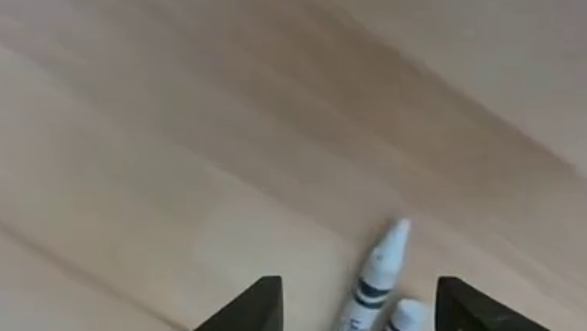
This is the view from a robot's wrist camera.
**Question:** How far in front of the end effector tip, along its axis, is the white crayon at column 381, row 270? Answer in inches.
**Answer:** 0.8 in.

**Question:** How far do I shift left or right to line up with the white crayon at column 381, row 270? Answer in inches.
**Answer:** 0.2 in to the right, more or less.

